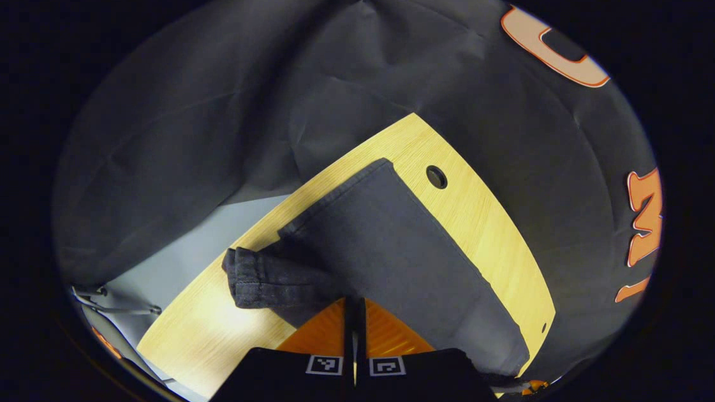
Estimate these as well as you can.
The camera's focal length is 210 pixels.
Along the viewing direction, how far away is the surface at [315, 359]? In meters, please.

The camera is 0.057 m from the surface at [315, 359].

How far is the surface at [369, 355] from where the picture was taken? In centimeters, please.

It's 6.5 cm away.

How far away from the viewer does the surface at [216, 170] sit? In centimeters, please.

Maybe 58.5 cm.

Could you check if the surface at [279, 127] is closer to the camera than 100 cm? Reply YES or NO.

YES

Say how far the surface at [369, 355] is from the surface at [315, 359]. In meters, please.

I'd say 0.025 m.

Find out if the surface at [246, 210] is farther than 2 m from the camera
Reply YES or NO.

NO

